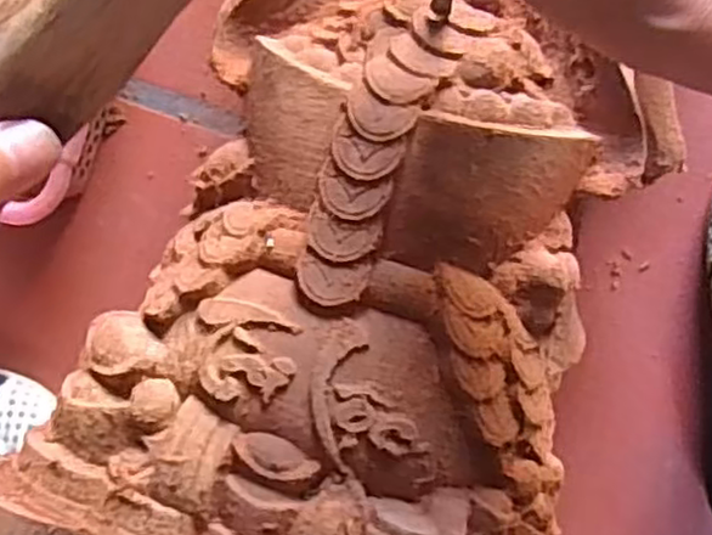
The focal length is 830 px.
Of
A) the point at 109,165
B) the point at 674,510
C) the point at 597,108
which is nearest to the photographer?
the point at 597,108

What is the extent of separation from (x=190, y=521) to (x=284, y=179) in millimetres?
171

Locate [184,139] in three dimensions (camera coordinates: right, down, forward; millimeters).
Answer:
(-130, -98, 623)

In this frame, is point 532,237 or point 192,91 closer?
point 532,237

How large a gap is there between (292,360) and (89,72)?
7.72 inches

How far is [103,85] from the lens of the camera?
9.13 inches

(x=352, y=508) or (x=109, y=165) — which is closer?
(x=352, y=508)

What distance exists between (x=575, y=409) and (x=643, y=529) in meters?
0.090

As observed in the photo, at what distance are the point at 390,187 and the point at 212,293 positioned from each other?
0.343 ft

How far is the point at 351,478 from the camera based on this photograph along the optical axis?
396 millimetres

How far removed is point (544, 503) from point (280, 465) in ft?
0.456

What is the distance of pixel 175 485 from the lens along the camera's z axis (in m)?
0.399

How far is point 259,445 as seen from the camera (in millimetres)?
393

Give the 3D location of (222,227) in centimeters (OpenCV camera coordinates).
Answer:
(-6.9, -2.1, 42.9)

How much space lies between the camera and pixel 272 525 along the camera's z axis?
1.292 ft

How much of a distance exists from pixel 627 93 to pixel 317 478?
0.248 meters

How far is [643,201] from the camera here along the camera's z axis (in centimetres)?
57.0

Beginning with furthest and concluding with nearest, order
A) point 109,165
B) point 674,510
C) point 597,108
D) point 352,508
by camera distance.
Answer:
point 109,165, point 674,510, point 597,108, point 352,508

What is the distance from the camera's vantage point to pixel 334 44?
0.437 m

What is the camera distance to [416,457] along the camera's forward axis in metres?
0.395

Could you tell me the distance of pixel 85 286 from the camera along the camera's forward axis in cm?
64.7

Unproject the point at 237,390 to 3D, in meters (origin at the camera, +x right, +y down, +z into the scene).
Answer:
(-0.056, 0.058, 0.397)

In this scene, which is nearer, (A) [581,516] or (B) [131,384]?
(B) [131,384]
